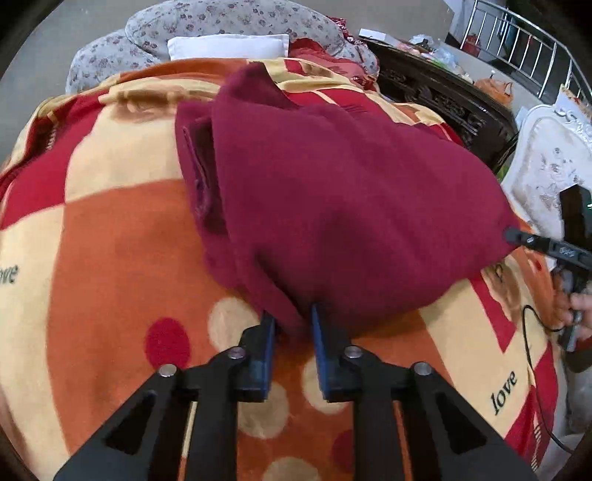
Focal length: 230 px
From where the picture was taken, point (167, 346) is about 102 millimeters away.
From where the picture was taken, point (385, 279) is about 116 millimeters away.
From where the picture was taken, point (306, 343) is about 120 millimeters away.
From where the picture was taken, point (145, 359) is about 92 millimeters away.
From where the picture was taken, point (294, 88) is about 355 millimeters away.
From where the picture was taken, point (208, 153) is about 110 millimeters away.
